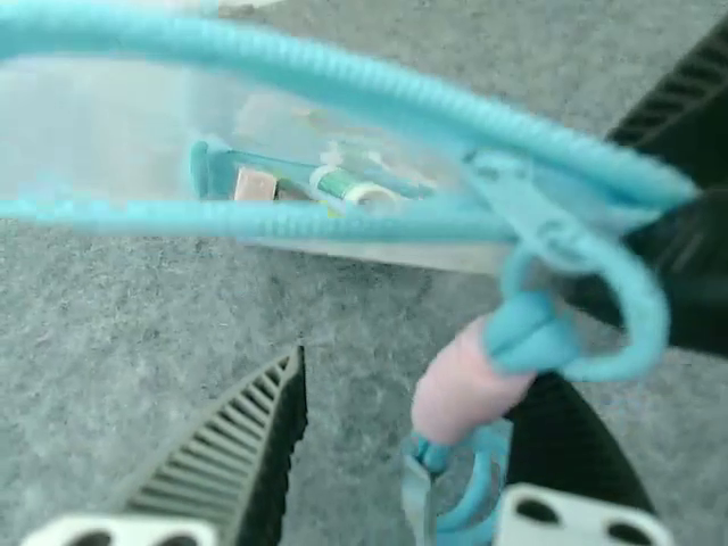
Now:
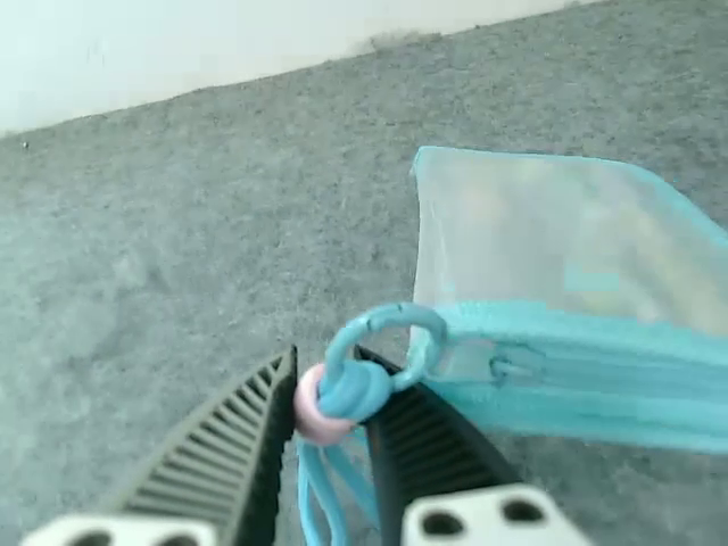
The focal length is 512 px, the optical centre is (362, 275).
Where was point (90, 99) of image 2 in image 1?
out of view
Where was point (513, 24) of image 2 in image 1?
out of view
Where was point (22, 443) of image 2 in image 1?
out of view
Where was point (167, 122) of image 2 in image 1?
out of view
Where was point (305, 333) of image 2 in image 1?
[127, 336]
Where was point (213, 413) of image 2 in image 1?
on the gripper
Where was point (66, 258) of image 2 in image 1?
out of view
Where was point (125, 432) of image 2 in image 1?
out of view
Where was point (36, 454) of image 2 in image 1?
out of view
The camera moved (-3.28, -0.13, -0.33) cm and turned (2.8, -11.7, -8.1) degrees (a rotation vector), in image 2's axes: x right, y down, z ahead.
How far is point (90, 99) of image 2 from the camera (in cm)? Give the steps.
Match in image 1: out of view, so can't triangulate
Depth ~ 42.7 cm
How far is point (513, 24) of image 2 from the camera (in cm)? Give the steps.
Match in image 1: out of view, so can't triangulate
Depth ~ 42.1 cm
